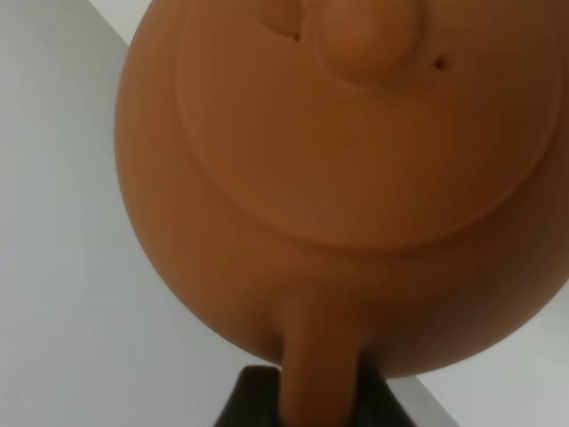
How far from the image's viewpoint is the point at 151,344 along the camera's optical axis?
14.95 inches

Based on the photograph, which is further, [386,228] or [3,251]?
[3,251]

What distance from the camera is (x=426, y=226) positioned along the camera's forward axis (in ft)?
0.318

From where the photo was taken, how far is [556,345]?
0.958ft

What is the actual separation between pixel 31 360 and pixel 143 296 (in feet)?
0.201

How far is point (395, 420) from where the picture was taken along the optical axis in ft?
0.278

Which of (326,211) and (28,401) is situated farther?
(28,401)

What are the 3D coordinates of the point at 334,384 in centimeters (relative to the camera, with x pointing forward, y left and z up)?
(9.3, -0.6, -2.1)

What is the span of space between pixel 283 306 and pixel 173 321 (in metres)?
0.296

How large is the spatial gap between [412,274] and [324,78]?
2.9 cm

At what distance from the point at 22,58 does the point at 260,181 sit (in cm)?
34.7

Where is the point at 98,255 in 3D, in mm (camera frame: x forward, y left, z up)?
(386, 96, -21)

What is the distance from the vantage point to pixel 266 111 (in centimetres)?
10.0

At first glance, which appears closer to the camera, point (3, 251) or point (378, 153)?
point (378, 153)

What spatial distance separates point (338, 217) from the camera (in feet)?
0.314

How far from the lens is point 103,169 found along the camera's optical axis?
400 millimetres

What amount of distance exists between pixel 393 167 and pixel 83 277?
30.8 cm

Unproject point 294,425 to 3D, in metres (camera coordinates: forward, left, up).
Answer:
(0.093, -0.001, -0.026)

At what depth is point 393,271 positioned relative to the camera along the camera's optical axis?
0.097 meters

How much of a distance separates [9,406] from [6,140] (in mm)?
134

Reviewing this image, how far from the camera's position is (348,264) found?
9.6cm
